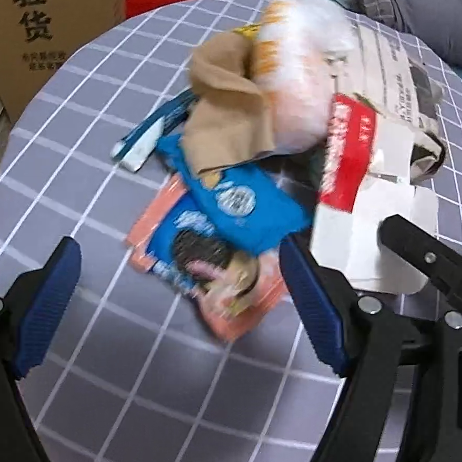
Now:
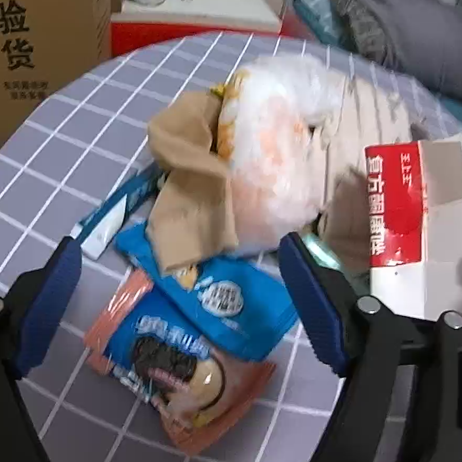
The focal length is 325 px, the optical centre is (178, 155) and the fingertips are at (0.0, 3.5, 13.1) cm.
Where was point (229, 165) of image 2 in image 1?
[267, 82]
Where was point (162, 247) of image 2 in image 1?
[197, 153]
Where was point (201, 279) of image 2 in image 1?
[222, 182]
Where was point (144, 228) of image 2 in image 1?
[179, 140]
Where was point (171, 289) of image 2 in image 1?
[199, 191]
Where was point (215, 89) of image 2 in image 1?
[241, 30]
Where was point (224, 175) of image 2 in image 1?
[259, 93]
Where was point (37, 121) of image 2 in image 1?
[74, 65]
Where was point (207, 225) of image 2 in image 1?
[241, 135]
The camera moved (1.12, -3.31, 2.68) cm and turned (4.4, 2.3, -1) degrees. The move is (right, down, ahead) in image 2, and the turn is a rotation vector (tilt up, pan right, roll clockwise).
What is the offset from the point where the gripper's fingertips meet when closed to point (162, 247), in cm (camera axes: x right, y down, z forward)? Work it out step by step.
Same point in image 1: (197, 153)
Lens distortion: small
Without the rotation = (197, 153) rotated by (-4.4, -2.3, 1) degrees = (184, 178)
Parallax in y = 178 - 247 = -69 px
Pixels from centre = 178 - 155 = 23 px
Depth = (focal length * move down - pixels from centre * move ahead) / parallax = (325 * (-3.31) - 23 * 2.68) / (-69) = (-1075.75 - 61.64) / (-69) = -1137.39 / (-69) = 16.5 cm
Right of the camera = (x - centre x) * depth / focal length = (162 - 178) * 16.5 / 325 = -0.8 cm
Down from the camera = (y - centre y) * depth / focal length = (247 - 155) * 16.5 / 325 = 4.7 cm
Offset = (right, down, depth) - fingertips = (-0.8, 4.7, 16.5) - (0.0, 3.5, 13.1) = (-0.8, 1.2, 3.4) cm
Between the fingers? no
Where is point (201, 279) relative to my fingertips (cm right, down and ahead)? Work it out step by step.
Same point in image 1: (222, 182)
Lens distortion: too large to triangulate
Depth: about 15.2 cm
Right of the camera: about 1.1 cm
Down from the camera: about 6.1 cm
Offset = (right, down, depth) - fingertips = (1.1, 6.1, 15.2) - (0.0, 3.5, 13.1) = (1.1, 2.6, 2.1) cm
Between the fingers? no
